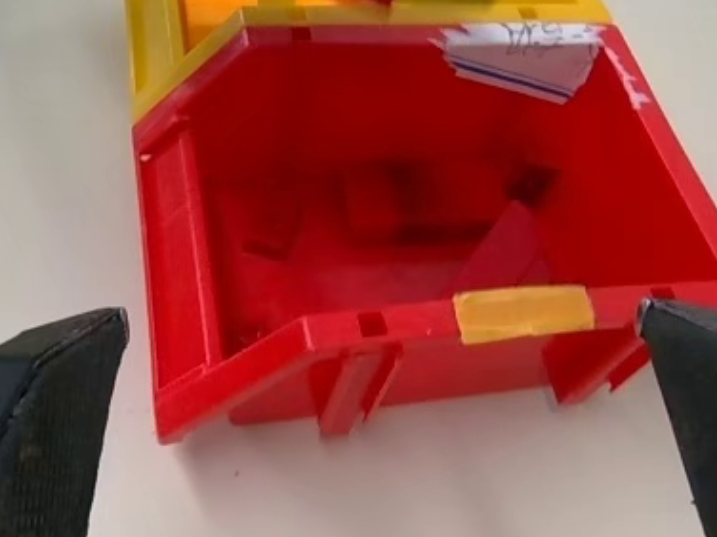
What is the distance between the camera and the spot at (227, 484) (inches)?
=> 9.4 in.
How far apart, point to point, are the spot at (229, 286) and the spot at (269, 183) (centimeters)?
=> 4.8 cm.
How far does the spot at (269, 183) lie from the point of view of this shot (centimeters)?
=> 29.6 cm.
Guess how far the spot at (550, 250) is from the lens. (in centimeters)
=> 30.5 cm.
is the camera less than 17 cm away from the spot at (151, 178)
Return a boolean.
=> False
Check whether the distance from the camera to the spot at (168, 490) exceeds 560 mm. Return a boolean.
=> False
